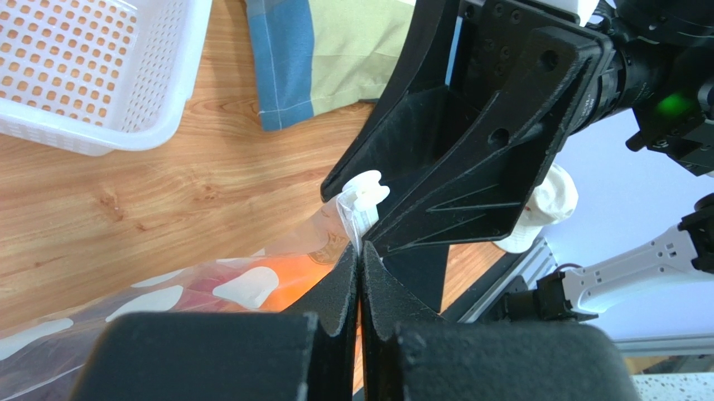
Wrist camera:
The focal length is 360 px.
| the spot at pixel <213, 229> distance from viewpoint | 38 cm. |
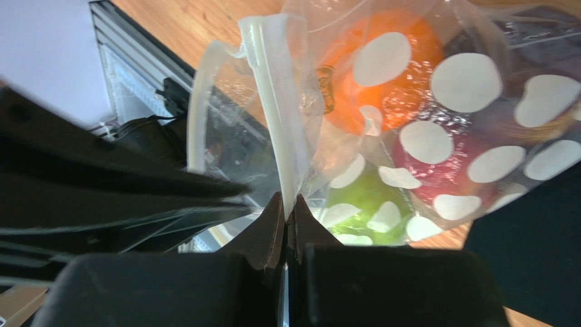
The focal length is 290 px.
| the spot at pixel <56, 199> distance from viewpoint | 12 cm. |
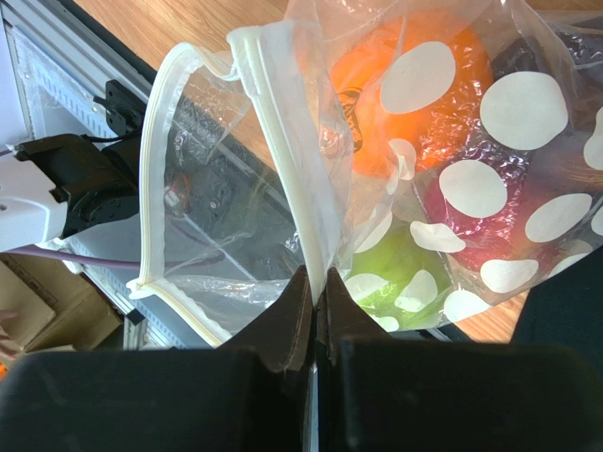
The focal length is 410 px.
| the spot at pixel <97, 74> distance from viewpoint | 48 cm. |
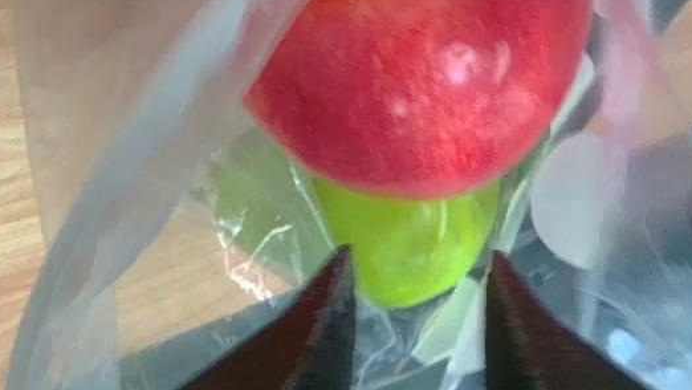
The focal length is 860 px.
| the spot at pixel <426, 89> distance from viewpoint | 15 cm. |
